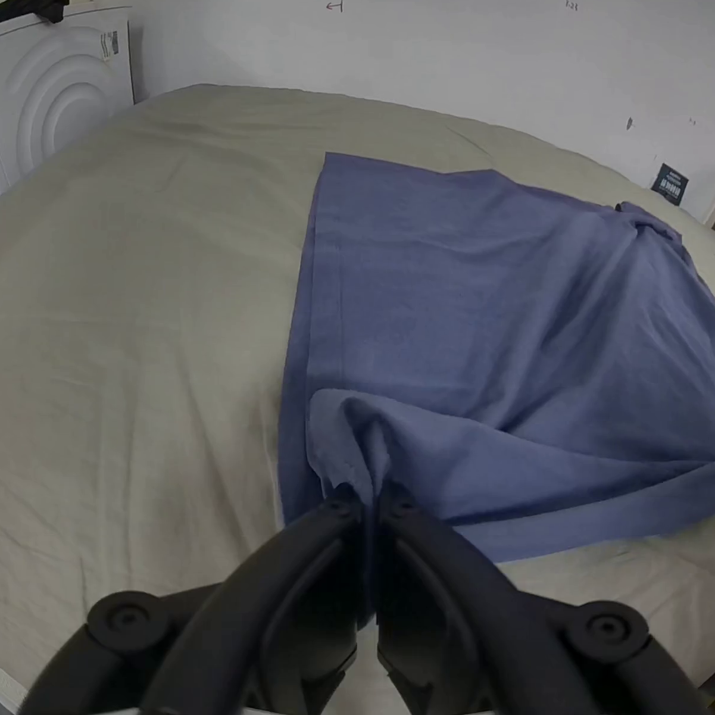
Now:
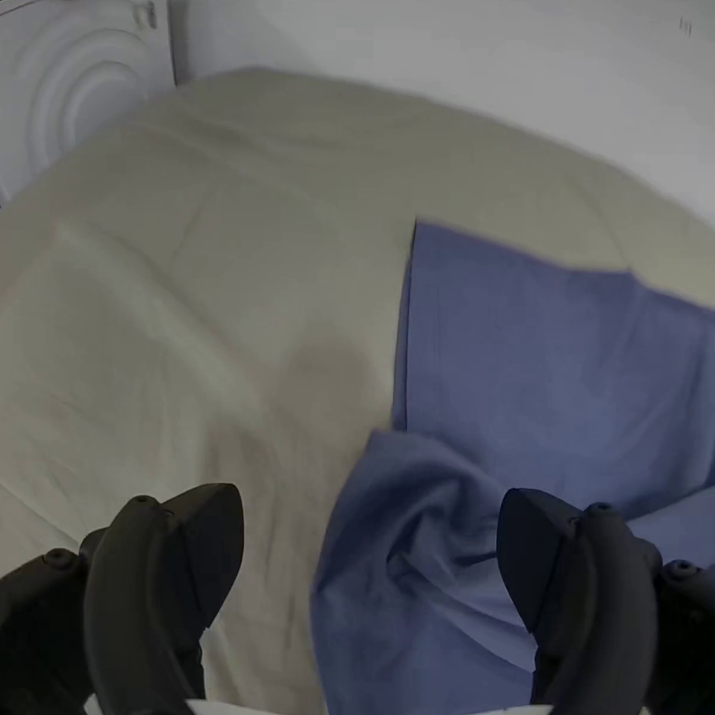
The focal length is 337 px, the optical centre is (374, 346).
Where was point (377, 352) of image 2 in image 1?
[300, 209]
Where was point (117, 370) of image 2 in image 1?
[132, 236]
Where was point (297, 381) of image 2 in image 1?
[251, 223]
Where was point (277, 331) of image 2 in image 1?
[237, 206]
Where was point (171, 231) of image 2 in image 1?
[161, 175]
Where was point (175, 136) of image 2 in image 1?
[150, 131]
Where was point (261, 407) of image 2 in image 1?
[228, 235]
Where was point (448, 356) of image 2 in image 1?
[346, 209]
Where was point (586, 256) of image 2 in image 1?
[463, 171]
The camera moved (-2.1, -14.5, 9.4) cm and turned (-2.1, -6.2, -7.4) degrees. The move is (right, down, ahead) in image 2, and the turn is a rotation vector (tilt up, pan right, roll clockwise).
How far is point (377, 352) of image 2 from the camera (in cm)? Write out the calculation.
In image 1: (300, 209)
Lens distortion: too large to triangulate
Depth ≈ 19.3 cm
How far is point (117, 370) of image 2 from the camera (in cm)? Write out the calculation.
In image 1: (132, 236)
Lens distortion: too large to triangulate
Depth ≈ 16.0 cm
